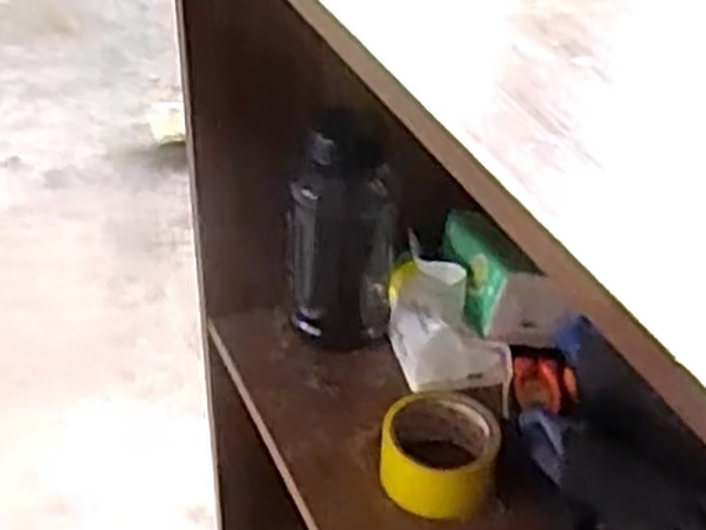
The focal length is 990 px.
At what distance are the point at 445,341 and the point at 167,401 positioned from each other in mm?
837

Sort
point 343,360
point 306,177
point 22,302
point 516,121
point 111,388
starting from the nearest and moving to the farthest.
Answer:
point 306,177 → point 343,360 → point 516,121 → point 111,388 → point 22,302

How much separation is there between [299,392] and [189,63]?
30.3cm

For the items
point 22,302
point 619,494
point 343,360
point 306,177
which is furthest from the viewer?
point 22,302

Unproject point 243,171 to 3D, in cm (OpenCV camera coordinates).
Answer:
(-9.9, -8.5, 92.7)

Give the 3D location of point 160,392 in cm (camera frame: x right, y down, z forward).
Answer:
(-30.8, 20.7, 161.7)

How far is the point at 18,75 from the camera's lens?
2.623 meters

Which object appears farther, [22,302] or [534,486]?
[22,302]

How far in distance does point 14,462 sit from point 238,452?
0.654m

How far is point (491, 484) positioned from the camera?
2.563 feet

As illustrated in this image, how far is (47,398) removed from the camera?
1.614m

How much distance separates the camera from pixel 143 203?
201.4 centimetres

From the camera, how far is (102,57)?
2700 mm

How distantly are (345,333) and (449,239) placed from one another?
0.475 feet

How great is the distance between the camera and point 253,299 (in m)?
0.971

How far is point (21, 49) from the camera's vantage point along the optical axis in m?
2.722

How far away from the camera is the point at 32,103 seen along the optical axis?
2.574 m

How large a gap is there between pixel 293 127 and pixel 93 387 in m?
0.887

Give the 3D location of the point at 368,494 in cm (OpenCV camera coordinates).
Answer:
(1.3, 18.5, 79.0)

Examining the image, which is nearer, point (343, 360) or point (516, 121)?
point (343, 360)

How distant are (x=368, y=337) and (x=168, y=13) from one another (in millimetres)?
2078

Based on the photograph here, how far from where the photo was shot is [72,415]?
1604mm

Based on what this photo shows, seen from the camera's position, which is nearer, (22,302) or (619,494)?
(619,494)
